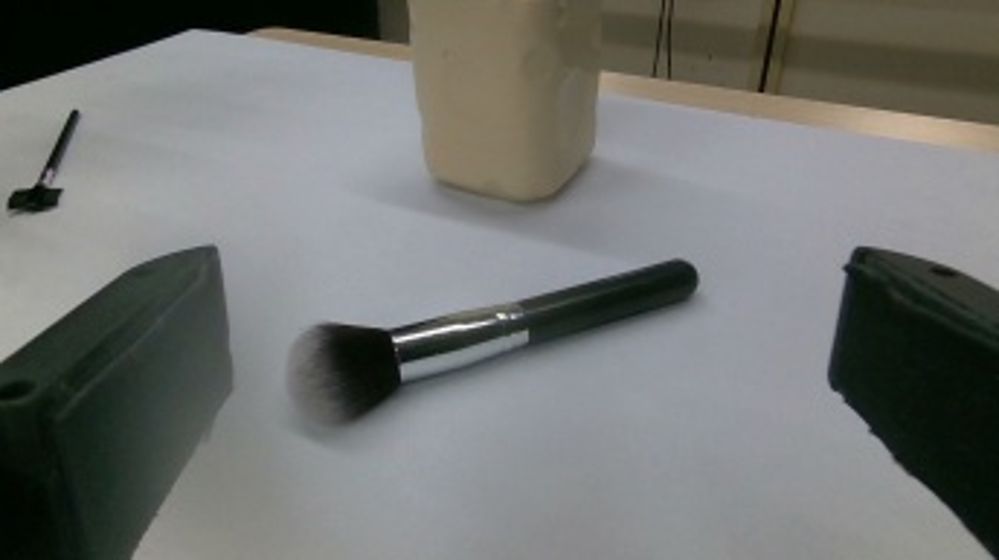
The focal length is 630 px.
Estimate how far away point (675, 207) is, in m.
0.33
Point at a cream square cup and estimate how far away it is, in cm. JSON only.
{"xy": [506, 71], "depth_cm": 29.2}
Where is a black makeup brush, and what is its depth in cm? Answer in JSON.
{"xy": [483, 332], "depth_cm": 23.3}
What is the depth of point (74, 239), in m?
0.34
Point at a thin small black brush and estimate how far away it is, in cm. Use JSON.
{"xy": [45, 169], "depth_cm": 40.0}
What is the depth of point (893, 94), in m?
1.34
